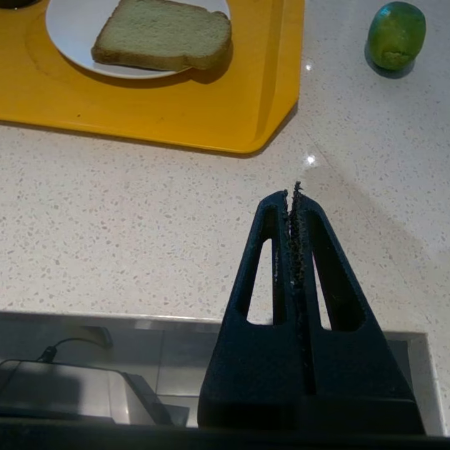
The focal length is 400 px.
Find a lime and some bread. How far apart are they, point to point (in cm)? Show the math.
Lime: pixel (395, 35), depth ≈ 43.7 cm
Bread: pixel (161, 34), depth ≈ 42.4 cm
Offset across the image ≈ 25.3 cm
Depth offset = 43.7 − 42.4 = 1.3 cm
Distance = √(offset across the image² + depth offset²) = √(25.3² + 1.3²) = 25.3 cm
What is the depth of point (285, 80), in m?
0.418
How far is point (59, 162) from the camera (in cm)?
37.9
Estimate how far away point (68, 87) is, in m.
0.418
